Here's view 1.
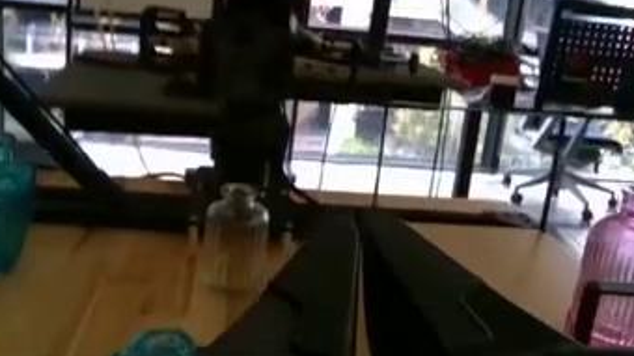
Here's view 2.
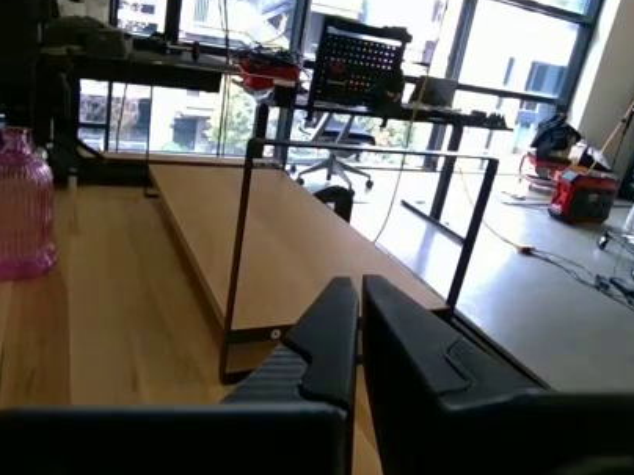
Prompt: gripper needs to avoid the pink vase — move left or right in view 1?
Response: Left.

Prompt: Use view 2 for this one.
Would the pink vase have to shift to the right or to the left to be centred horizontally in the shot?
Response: Right.

